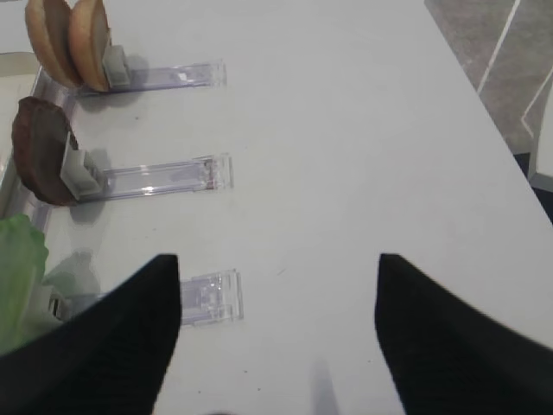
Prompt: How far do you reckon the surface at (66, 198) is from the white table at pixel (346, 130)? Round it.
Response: 0.27 m

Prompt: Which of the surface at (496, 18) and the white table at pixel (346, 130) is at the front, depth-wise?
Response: the white table at pixel (346, 130)

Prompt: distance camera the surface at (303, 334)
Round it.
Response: 0.31 m

